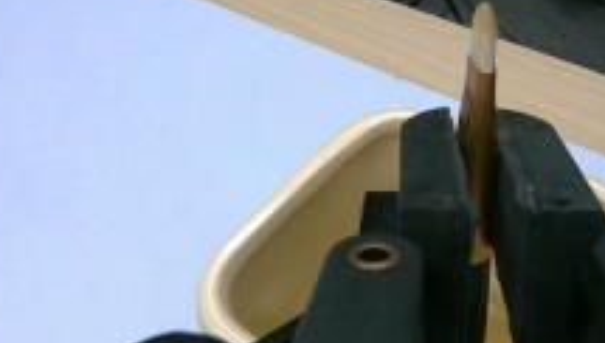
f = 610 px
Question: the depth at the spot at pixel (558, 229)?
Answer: Roughly 7.2 cm.

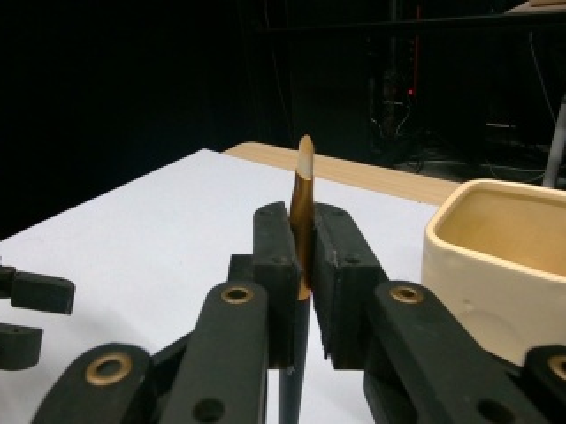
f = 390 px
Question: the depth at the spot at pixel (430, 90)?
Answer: Roughly 189.5 cm.

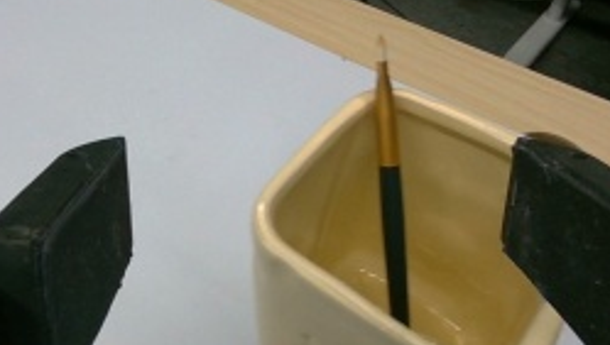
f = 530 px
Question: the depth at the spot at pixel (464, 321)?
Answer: Roughly 23.4 cm.

